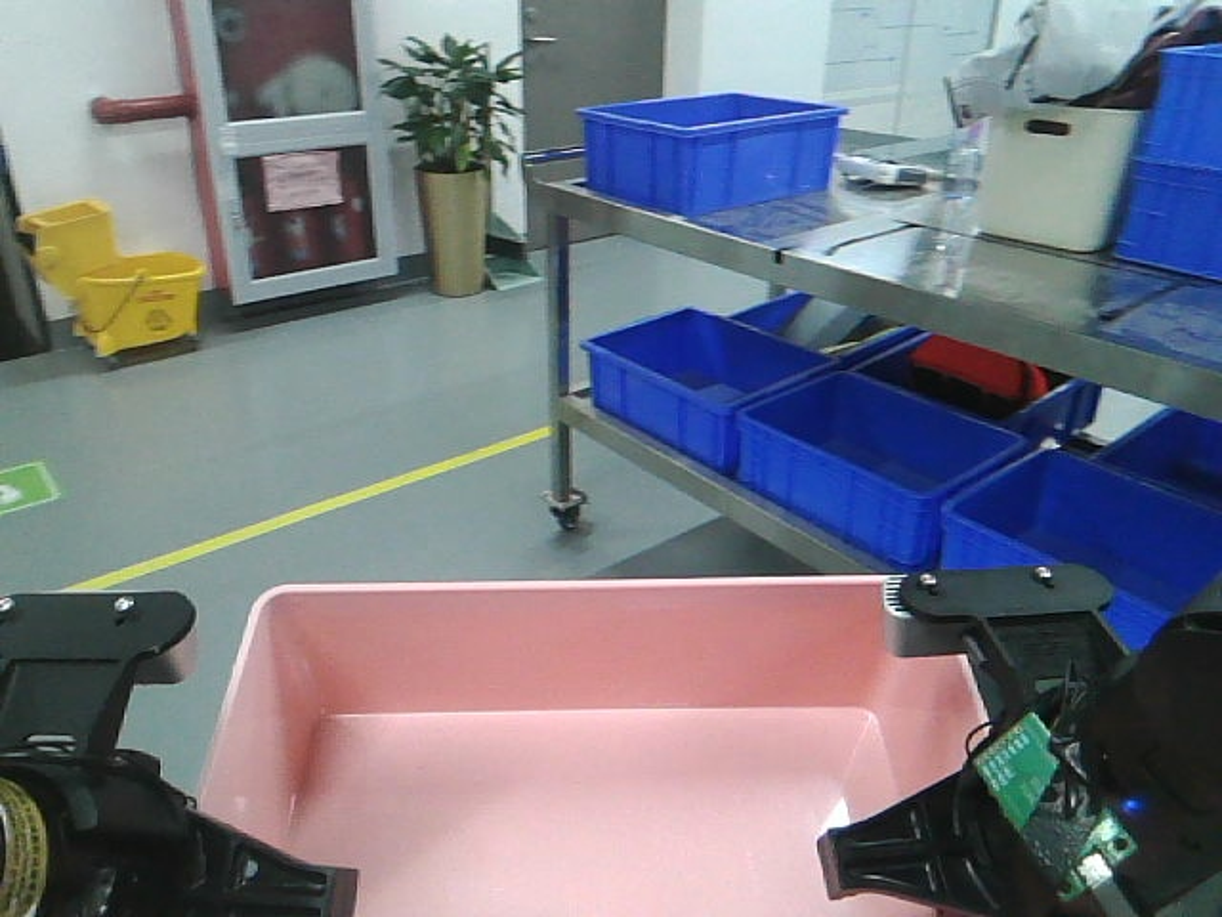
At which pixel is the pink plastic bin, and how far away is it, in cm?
(508, 747), 48.7 cm
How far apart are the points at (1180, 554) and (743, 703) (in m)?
1.308
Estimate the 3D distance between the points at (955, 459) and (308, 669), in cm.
161.5
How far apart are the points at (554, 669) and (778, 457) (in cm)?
135.5
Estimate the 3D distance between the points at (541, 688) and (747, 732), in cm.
11.2
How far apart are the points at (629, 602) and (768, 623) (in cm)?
7.1
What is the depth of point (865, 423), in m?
1.939
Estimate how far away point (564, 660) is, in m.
0.474
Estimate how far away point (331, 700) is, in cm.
48.8
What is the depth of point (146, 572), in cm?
232.5
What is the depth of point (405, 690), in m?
0.485
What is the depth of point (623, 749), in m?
0.488
